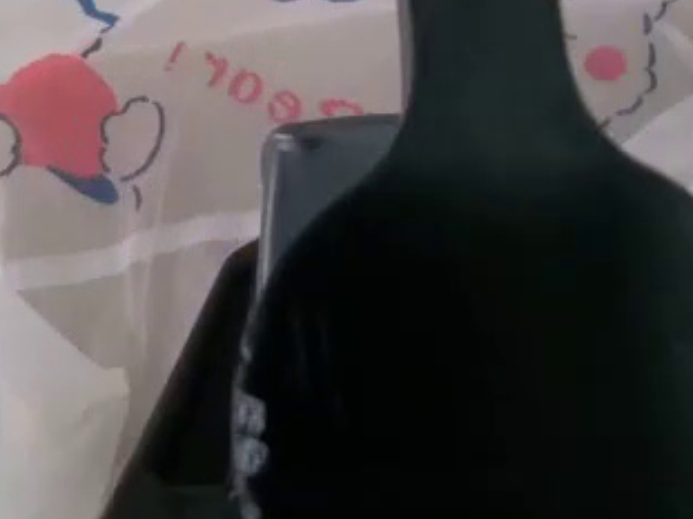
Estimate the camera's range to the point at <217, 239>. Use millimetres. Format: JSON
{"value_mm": 218}
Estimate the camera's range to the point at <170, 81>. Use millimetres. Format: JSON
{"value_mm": 210}
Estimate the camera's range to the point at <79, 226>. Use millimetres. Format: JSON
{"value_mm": 213}
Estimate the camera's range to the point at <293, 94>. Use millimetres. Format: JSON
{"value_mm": 220}
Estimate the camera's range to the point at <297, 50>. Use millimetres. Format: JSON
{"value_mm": 210}
